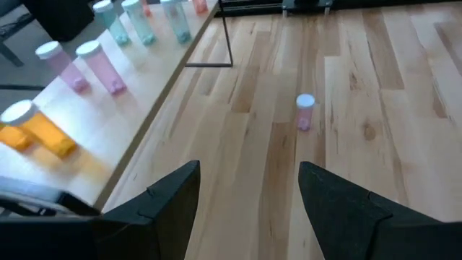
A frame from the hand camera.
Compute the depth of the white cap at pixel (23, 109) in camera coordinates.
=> approx. 0.208 meters
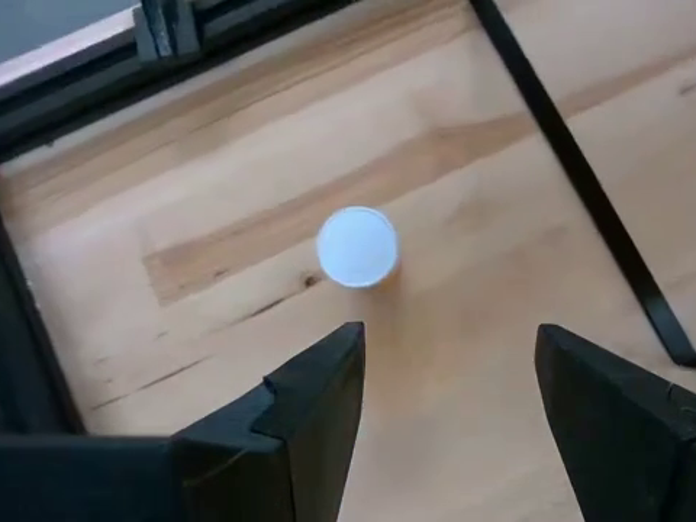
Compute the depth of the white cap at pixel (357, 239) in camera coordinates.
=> approx. 0.151 meters
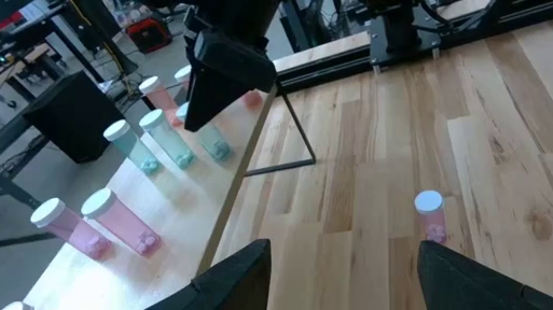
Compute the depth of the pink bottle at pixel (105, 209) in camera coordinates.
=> approx. 0.274 meters
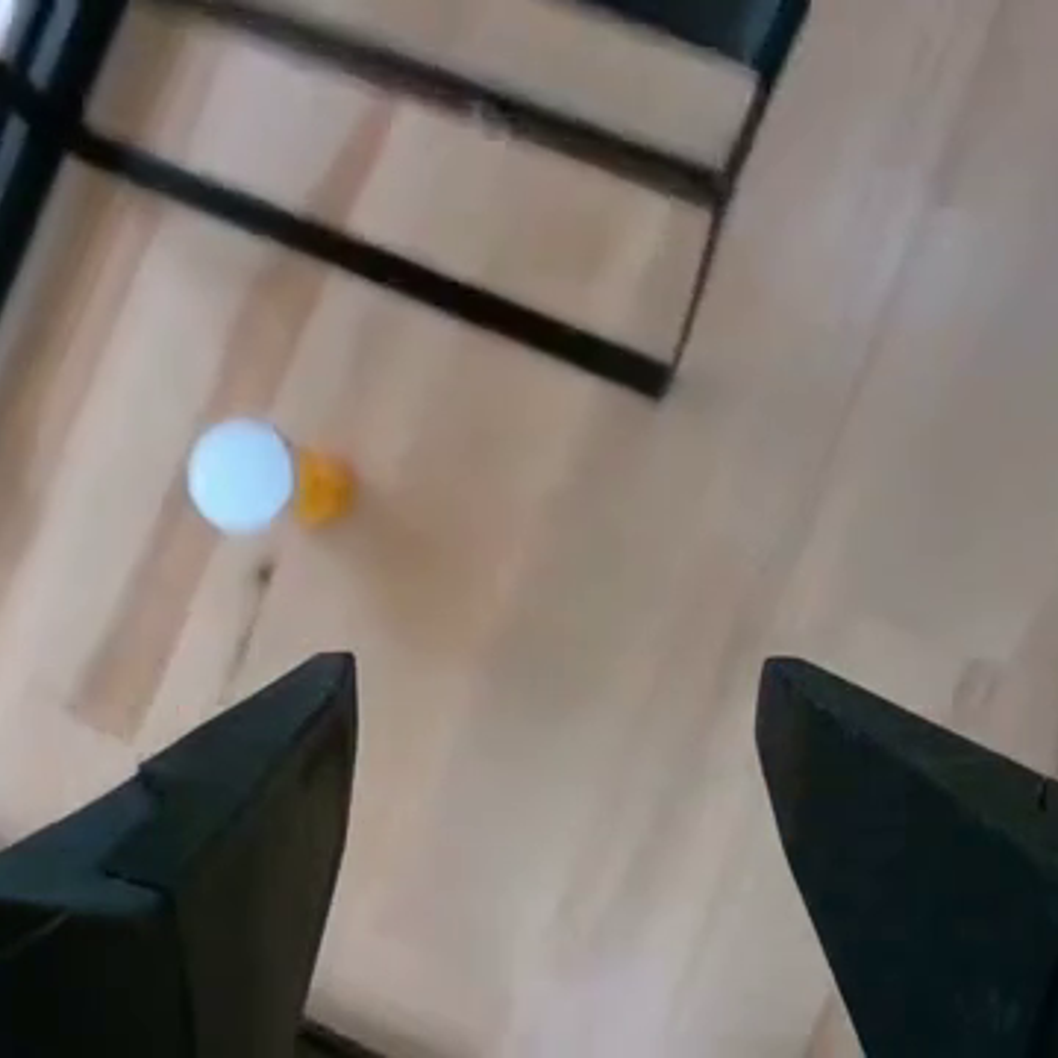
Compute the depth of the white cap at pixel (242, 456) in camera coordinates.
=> approx. 0.227 meters
